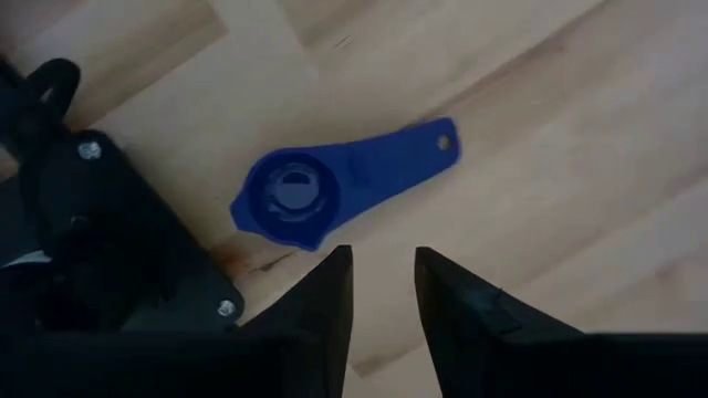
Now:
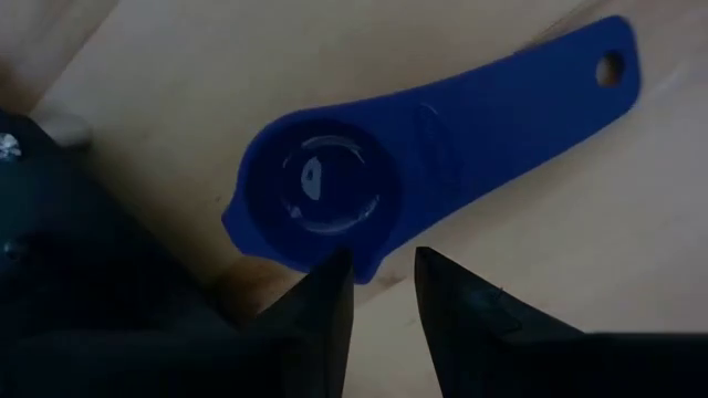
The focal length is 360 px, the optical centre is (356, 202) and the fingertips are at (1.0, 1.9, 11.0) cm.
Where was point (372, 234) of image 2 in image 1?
[320, 221]
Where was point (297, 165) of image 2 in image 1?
[278, 178]
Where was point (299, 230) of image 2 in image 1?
[277, 219]
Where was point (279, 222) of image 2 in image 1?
[266, 213]
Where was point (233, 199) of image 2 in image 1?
[238, 197]
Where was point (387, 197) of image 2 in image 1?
[331, 199]
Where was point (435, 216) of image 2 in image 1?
[357, 211]
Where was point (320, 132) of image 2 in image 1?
[298, 162]
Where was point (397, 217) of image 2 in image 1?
[336, 211]
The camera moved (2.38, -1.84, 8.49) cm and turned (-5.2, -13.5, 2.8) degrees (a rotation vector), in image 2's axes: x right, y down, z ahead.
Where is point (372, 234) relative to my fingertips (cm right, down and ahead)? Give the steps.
In image 1: (320, 221)
Lens distortion: small
Corrected for the turn = (320, 221) rotated by (5.2, 13.5, -2.8) degrees = (405, 188)
Disparity in y = 188 − 234 = -46 px
Pixels from centre = 188 − 202 = -14 px
Depth = (focal length × move down − pixels from centre × move ahead) ÷ disparity = (360 × (-1.84) − (-14) × 8.49) ÷ (-46) = (-662.4 − (-118.86)) ÷ (-46) = -543.54 ÷ (-46) = 11.8 cm
Right of the camera = (x − centre x) × depth ÷ focal length = (372 − 356) × 11.8 ÷ 360 = 0.5 cm
Down from the camera = (y − centre y) × depth ÷ focal length = (234 − 202) × 11.8 ÷ 360 = 1.0 cm
From the fingertips = (right, down, depth) − fingertips = (0.5, 1.0, 11.8) − (1.0, 1.9, 11.0) = (-0.5, -0.9, 0.8) cm
Between the fingers? maybe
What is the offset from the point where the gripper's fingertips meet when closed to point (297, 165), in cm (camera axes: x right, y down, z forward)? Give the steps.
In image 1: (278, 178)
Lens distortion: small
Corrected for the turn = (278, 178) rotated by (5.2, 13.5, -2.8) degrees = (362, 147)
Disparity in x = 362 − 297 = 65 px
Pixels from centre = 362 − 356 = 6 px
Depth = (focal length × move right − pixels from centre × move ahead) ÷ disparity = (360 × 2.38 − 6 × 8.49) ÷ 65 = (856.8 − 50.94) ÷ 65 = 805.86 ÷ 65 = 12.4 cm
Right of the camera = (x − centre x) × depth ÷ focal length = (297 − 356) × 12.4 ÷ 360 = -2.0 cm
Down from the camera = (y − centre y) × depth ÷ focal length = (165 − 202) × 12.4 ÷ 360 = -1.3 cm
From the fingertips = (right, down, depth) − fingertips = (-2.0, -1.3, 12.4) − (1.0, 1.9, 11.0) = (-3.0, -3.2, 1.4) cm
Between the fingers? no
